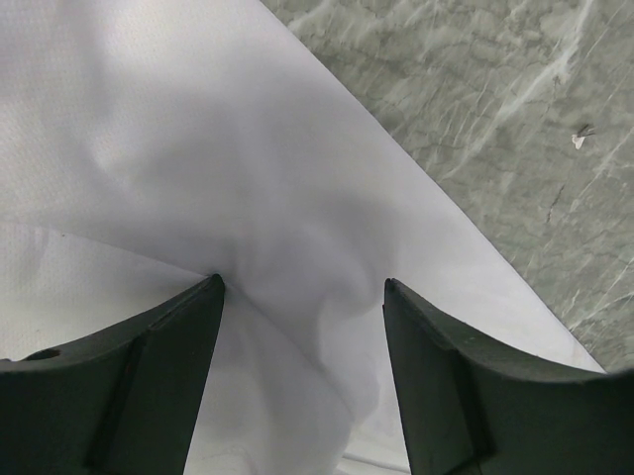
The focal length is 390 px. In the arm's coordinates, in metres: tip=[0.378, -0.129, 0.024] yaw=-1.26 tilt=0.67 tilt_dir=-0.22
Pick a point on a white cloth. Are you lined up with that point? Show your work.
White cloth: at (181, 145)
Spot straight below the gripper: (292, 276)
Error right in the picture ≈ -0.038 m
Error up in the picture ≈ 0.053 m
Picture right, in the arm's axes = (cos(yaw), sin(yaw)) = (cos(-1.26), sin(-1.26)) = (0.306, -0.952)
Picture up, in the arm's axes = (-sin(yaw), cos(yaw)) = (0.952, 0.306)
Move = error right · picture right + error up · picture up = -0.038 · (0.306, -0.952) + 0.053 · (0.952, 0.306) = (0.039, 0.052) m
New position = tip + move = (0.378, -0.129) + (0.039, 0.052) = (0.417, -0.077) m
Distance to move = √(0.039² + 0.052²) = 0.065 m
Lined up (within 0.02 m)? 0.065 ≥ 0.02, so no
